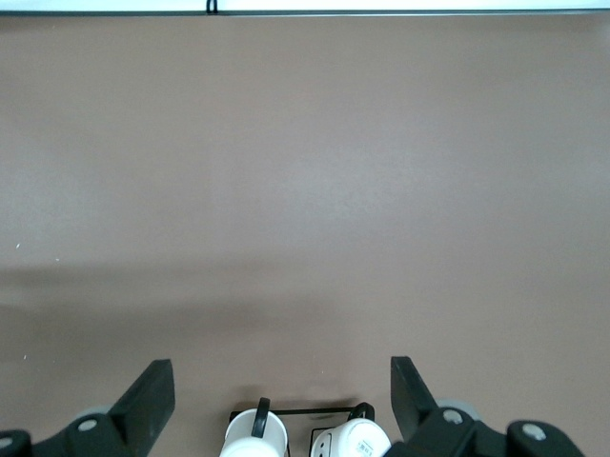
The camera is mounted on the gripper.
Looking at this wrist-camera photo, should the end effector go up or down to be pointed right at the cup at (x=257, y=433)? down
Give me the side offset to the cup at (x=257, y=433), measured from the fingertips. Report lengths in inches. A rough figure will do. 2 in to the left
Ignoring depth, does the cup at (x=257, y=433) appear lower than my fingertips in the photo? yes
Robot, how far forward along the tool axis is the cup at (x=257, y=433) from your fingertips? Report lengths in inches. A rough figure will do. 12 in
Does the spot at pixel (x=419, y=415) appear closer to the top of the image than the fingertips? no
